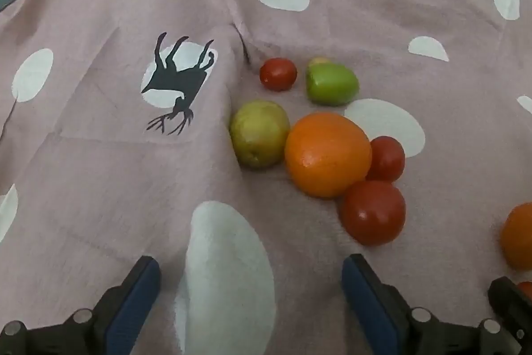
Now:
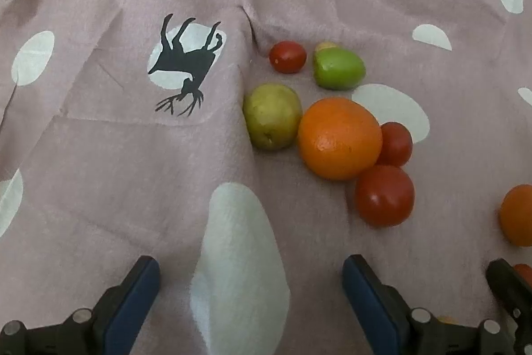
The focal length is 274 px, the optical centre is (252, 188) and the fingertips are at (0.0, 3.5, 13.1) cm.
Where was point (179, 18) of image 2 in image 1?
[173, 36]
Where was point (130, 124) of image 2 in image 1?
[121, 142]
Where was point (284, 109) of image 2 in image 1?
[270, 126]
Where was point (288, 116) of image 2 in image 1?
[274, 132]
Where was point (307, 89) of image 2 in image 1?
[298, 105]
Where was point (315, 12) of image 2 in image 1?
[306, 27]
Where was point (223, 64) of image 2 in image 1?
[212, 83]
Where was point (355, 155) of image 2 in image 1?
[342, 171]
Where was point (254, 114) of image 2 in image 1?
[239, 131]
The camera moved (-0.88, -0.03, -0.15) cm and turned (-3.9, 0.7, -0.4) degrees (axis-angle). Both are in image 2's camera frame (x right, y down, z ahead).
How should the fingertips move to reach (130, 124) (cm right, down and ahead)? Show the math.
Match in image 1: (121, 142)
Lens distortion: too large to triangulate
Estimated depth ≈ 16.8 cm
Right of the camera ≈ -8.2 cm
Down from the camera ≈ -4.3 cm
From the fingertips = (right, down, depth) - fingertips = (-8.2, -4.3, 16.8) - (0.0, 3.5, 13.1) = (-8.2, -7.8, 3.7) cm
Between the fingers? no
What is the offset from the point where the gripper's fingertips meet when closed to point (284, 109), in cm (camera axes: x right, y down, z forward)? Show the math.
Match in image 1: (270, 126)
Lens distortion: small
Corrected for the turn = (270, 126) rotated by (3.9, -0.7, 0.4) degrees = (267, 106)
Shift in x = 267 - 284 = -17 px
Pixels from centre = 267 - 252 = 15 px
Depth = (focal length · move right - pixels from centre · move ahead) / shift = (274 · (-0.88) - 15 · (-0.15)) / (-17) = (-241.12 - (-2.25)) / (-17) = -238.87 / (-17) = 14.1 cm
Right of the camera = (x - centre x) · depth / focal length = (284 - 252) · 14.1 / 274 = 1.6 cm
Down from the camera = (y - centre y) · depth / focal length = (109 - 188) · 14.1 / 274 = -4.1 cm
From the fingertips = (right, down, depth) - fingertips = (1.6, -4.1, 14.1) - (0.0, 3.5, 13.1) = (1.6, -7.6, 1.0) cm
Between the fingers? no
